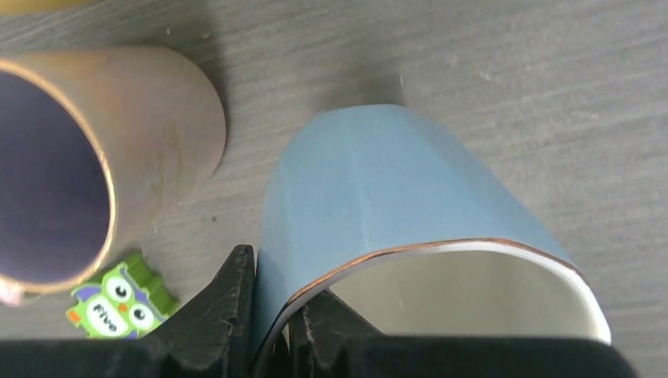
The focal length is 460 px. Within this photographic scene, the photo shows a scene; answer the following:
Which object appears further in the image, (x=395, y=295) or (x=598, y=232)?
(x=598, y=232)

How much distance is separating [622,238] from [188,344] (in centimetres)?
24.5

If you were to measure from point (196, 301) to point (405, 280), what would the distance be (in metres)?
0.082

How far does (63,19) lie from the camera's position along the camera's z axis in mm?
248

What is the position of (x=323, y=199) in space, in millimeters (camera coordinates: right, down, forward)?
(-3, 3, 116)

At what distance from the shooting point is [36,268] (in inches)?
6.75

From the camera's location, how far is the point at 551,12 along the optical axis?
221 mm

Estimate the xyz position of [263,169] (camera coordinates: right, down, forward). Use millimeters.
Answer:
(-40, -11, 263)

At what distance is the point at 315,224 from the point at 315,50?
0.503 feet

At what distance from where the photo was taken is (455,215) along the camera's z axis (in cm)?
10.2

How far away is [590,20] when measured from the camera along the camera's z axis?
0.724 ft

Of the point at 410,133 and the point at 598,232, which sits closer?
the point at 410,133

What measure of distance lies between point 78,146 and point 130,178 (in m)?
0.109

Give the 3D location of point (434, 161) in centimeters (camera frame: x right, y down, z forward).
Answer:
(2.6, -0.7, 12.7)

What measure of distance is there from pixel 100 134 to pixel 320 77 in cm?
12.7

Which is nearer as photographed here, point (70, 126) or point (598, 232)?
point (70, 126)

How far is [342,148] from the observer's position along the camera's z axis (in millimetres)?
140

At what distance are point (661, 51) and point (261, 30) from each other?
0.182 meters

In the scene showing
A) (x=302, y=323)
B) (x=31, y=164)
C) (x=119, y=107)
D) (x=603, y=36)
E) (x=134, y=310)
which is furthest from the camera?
(x=134, y=310)

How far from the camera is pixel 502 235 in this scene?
0.099 meters

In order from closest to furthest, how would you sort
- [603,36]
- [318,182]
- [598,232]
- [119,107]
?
[318,182] → [119,107] → [603,36] → [598,232]

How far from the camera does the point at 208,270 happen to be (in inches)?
11.36

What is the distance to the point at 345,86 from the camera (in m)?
0.242
